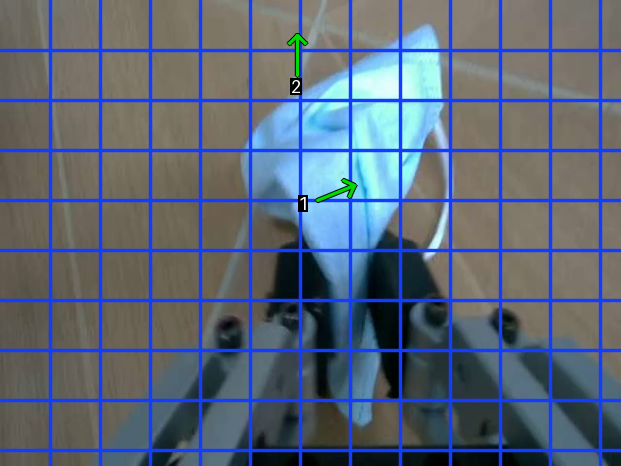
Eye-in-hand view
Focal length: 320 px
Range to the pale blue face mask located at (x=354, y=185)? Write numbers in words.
eleven centimetres

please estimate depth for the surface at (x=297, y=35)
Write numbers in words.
twenty centimetres

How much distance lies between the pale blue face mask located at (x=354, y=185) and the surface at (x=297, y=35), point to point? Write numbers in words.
twelve centimetres

